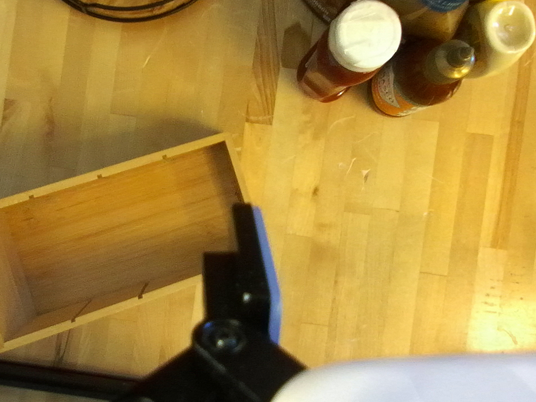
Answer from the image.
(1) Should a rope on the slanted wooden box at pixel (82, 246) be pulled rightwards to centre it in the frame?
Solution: yes
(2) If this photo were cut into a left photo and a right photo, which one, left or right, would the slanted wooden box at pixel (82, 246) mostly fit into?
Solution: left
